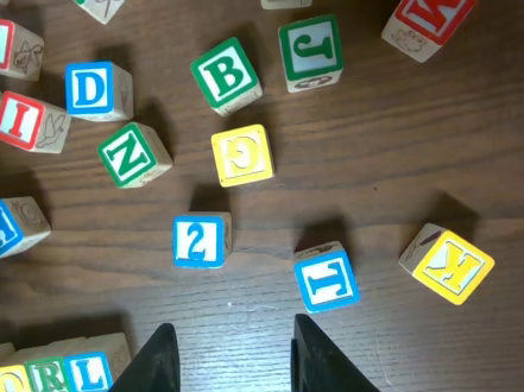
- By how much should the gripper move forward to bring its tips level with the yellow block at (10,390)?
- ~10.9 centimetres
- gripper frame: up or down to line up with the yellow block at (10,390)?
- Down
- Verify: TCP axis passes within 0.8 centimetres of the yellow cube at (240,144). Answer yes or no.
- No
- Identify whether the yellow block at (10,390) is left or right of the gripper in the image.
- Left
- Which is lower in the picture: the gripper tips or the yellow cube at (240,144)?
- The gripper tips
